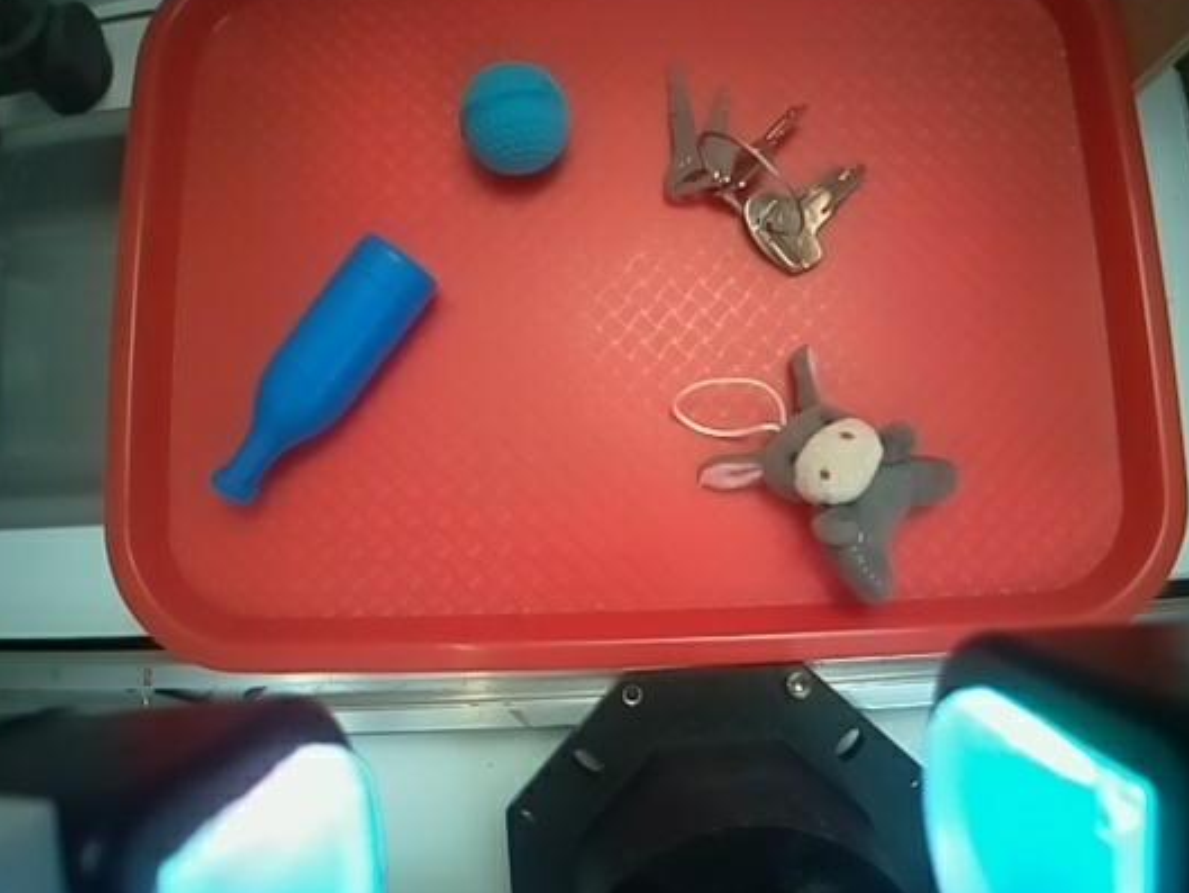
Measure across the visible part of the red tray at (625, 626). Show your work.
Real size: about 40.3 cm
Opposite edges: (118, 304), (1158, 274)
Apparent size = sqrt((1158 - 118)^2 + (304 - 274)^2) = 1040 px
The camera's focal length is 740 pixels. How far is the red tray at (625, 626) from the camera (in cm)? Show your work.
Distance from the camera = focal length * real size / apparent size = 740 * 40.3 / 1040 = 28.7 cm
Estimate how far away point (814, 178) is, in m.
0.292
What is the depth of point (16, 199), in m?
0.288
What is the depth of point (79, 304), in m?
0.286
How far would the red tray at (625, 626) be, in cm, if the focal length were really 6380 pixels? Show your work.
Distance from the camera = focal length * real size / apparent size = 6380 * 40.3 / 1040 = 247.2 cm
